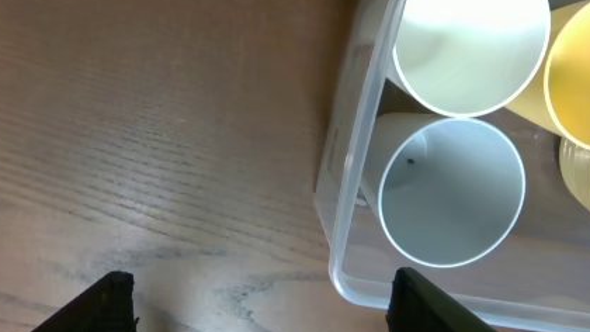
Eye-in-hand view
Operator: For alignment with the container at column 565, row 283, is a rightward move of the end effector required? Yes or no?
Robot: yes
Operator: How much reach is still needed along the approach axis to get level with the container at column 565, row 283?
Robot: approximately 0.188 metres
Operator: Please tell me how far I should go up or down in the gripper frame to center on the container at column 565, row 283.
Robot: 0.183 metres down
